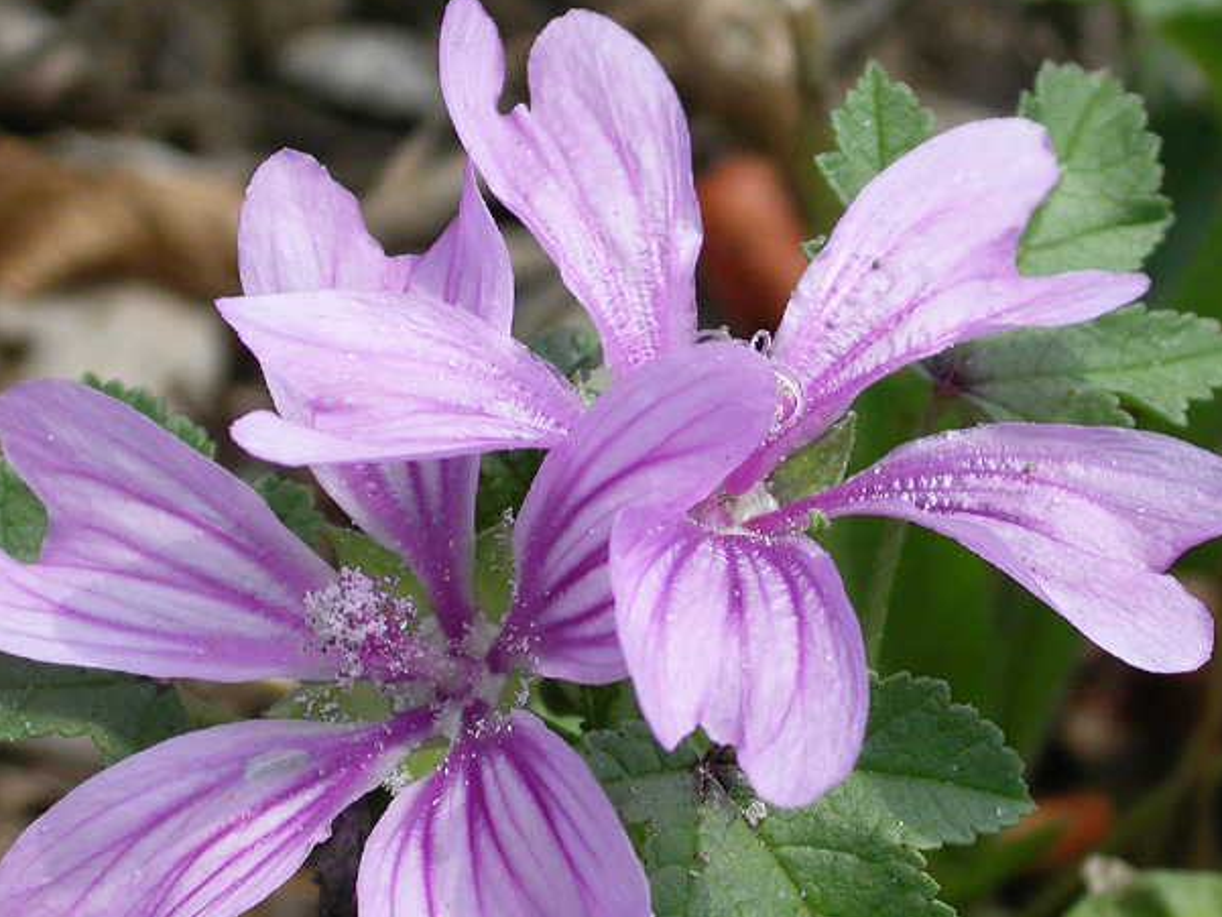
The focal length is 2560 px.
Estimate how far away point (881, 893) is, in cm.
11.0
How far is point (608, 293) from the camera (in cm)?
11.7
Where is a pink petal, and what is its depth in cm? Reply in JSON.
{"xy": [354, 261], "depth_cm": 12.1}
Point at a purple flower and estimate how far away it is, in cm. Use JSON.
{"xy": [840, 336], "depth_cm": 11.7}
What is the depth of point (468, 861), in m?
0.108
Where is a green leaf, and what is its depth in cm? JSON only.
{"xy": [680, 897], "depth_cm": 10.9}
